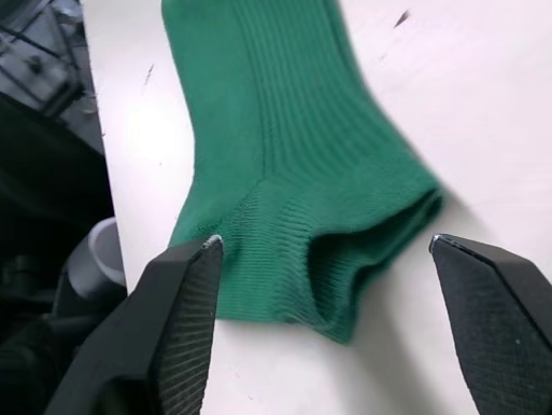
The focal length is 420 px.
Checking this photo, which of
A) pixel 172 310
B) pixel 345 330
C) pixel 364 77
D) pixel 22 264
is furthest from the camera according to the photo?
pixel 22 264

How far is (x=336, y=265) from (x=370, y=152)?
43 millimetres

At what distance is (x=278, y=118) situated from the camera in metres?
0.178

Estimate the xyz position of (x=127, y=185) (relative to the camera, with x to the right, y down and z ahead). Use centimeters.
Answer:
(-8.0, -1.2, 23.0)

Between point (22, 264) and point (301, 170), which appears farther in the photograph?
point (22, 264)

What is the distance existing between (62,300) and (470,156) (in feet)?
1.157

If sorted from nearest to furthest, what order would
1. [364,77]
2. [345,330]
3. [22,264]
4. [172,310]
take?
[172,310]
[345,330]
[364,77]
[22,264]

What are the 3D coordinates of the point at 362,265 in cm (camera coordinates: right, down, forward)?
(2.6, 1.8, 12.8)

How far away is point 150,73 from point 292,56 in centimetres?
11.1

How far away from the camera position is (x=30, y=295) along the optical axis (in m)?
0.522

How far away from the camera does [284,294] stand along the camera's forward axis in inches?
5.35

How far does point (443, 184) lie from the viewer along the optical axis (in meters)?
0.137

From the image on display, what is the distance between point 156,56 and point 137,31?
41mm

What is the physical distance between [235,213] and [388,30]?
10.1 cm

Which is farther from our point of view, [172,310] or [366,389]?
[366,389]

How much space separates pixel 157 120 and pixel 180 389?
194mm

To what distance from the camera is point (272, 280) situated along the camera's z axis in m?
0.141

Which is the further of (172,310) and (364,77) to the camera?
(364,77)

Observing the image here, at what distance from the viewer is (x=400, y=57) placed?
0.548 feet

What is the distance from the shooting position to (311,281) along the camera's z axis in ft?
0.431

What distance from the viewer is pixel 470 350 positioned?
0.083m

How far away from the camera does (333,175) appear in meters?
0.150

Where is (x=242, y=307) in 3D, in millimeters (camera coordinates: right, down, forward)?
(-11, 35, 148)
